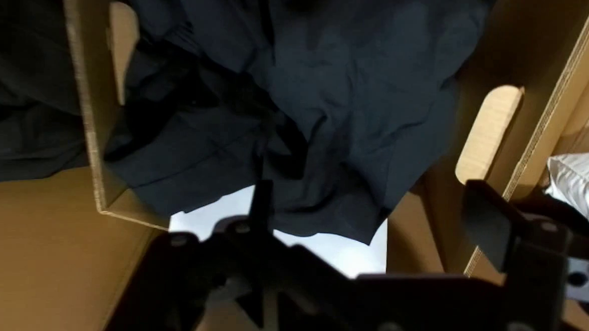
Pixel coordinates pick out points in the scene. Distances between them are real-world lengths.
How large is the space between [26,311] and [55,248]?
0.07 metres

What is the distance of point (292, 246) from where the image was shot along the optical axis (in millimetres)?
101

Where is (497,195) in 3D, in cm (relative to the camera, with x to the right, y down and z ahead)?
(7.9, 1.2, 14.1)

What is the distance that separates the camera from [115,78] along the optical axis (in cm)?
39.0

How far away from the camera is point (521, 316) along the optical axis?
71mm

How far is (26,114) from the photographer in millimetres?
407

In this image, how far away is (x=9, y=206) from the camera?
0.44 meters

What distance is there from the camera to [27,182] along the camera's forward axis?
0.46 m

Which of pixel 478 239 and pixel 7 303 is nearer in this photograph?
pixel 478 239

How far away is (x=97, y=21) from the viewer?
0.34 metres

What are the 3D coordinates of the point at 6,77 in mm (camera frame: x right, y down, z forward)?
(-288, -88, 374)

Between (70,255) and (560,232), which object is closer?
(560,232)

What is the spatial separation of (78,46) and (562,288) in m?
0.37

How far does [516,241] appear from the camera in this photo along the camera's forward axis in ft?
0.41

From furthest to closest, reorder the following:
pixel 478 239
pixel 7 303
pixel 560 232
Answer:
pixel 7 303 > pixel 478 239 > pixel 560 232

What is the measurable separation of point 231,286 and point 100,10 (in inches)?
12.63

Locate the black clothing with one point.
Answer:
(380, 104)

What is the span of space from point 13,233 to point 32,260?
0.145 ft
